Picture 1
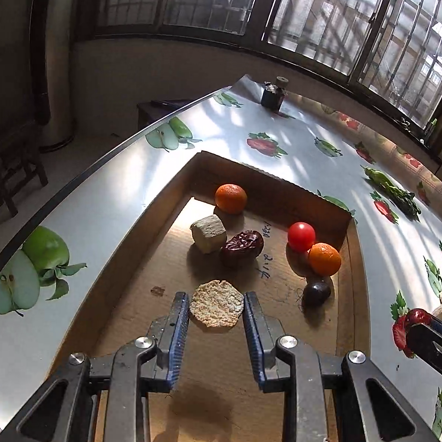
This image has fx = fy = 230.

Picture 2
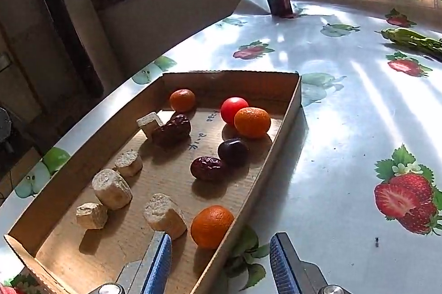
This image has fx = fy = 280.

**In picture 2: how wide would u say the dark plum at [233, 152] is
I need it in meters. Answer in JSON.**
{"value_m": 0.025}

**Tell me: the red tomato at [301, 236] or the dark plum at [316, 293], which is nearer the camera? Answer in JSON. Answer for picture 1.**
{"value": "dark plum"}

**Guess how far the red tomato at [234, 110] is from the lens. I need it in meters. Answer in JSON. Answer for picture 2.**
{"value_m": 0.280}

